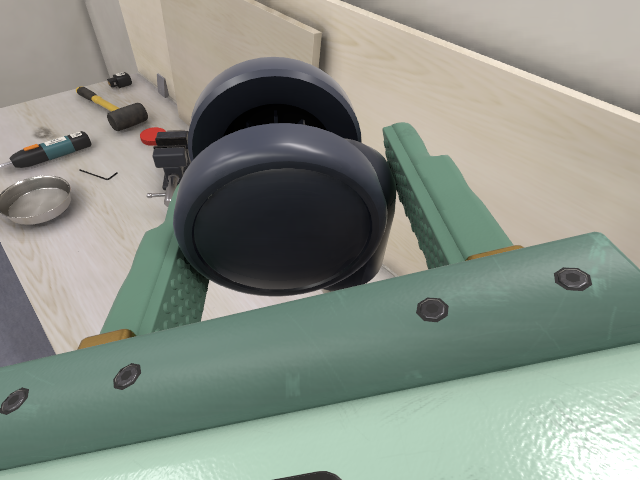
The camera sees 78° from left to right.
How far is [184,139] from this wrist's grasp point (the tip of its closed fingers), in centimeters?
86.3

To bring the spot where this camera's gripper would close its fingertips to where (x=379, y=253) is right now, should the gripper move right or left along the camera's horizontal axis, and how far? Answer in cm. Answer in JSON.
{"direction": "right", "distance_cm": 3.0}

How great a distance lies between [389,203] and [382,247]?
2.0 cm

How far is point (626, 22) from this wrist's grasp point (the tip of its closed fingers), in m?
0.47

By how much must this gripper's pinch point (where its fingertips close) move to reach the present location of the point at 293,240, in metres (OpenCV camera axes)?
(0.001, 0.025, -0.042)

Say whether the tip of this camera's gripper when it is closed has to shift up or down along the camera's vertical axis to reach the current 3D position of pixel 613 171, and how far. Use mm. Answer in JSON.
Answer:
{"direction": "up", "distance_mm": 53}

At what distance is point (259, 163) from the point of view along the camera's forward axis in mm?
91

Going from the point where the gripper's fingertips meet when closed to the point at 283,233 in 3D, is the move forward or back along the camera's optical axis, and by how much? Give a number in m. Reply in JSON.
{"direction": "back", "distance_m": 0.044}

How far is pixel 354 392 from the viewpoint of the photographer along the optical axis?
53 mm

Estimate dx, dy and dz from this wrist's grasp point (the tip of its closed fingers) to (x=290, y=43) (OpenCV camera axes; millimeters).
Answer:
(-44, -328, 559)

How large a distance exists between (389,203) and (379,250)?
20 mm

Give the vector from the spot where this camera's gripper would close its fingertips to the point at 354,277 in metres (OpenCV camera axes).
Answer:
(0.021, 0.038, -0.010)

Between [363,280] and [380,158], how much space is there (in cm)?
4.5

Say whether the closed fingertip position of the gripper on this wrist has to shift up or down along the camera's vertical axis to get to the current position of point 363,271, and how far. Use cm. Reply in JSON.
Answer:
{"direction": "down", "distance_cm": 3.6}

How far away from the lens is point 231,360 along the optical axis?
2.44 inches

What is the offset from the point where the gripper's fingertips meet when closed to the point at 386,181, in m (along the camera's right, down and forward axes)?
(0.029, 0.007, -0.027)

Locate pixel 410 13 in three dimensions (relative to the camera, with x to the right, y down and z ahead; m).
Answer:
(0.136, -0.340, 0.592)

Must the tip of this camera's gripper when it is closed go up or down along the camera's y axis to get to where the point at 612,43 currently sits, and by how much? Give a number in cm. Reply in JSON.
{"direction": "up", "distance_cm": 19.0}

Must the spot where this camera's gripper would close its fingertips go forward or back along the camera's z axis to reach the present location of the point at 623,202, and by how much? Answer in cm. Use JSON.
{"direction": "forward", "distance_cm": 30.6}

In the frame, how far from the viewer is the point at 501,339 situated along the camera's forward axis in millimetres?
54
